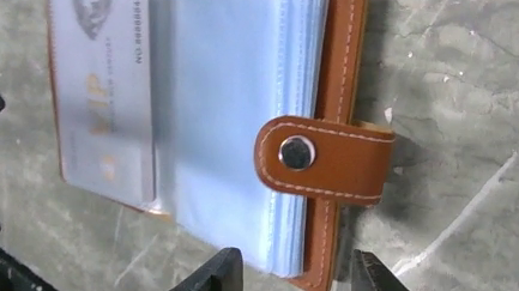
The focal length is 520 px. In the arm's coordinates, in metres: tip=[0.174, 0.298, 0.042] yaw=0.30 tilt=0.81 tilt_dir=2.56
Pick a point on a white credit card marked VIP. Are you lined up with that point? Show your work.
White credit card marked VIP: pixel (100, 49)
Where the gripper would land if lowered vertically: (347, 236)
Gap right in the picture ≈ -0.111 m
Gap up in the picture ≈ 0.060 m
Picture right, in the arm's axes = (cos(yaw), sin(yaw)) = (cos(0.30), sin(0.30)) = (0.955, 0.296)
Picture up, in the arm's axes = (-sin(yaw), cos(yaw)) = (-0.296, 0.955)
Move = gap right · picture right + gap up · picture up = -0.111 · (0.955, 0.296) + 0.060 · (-0.296, 0.955) = (-0.124, 0.024) m
Goal = tip + move = (0.174, 0.298) + (-0.124, 0.024) = (0.050, 0.322) m
Length of the move = √((-0.124)² + 0.024²) = 0.126 m
Lined up (within 0.02 m)? 0.126 ≥ 0.02, so no
